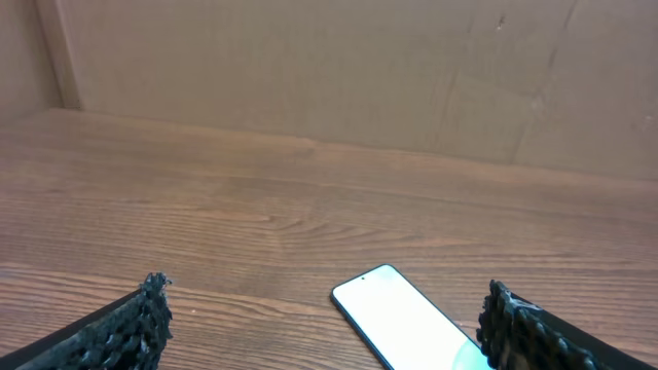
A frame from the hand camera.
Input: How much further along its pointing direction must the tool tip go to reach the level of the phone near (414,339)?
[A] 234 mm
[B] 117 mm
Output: [B]
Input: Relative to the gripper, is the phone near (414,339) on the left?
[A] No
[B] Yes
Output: [A]
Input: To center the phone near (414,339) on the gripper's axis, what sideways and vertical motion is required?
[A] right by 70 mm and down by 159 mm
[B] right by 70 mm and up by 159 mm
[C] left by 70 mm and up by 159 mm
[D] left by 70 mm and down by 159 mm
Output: [A]
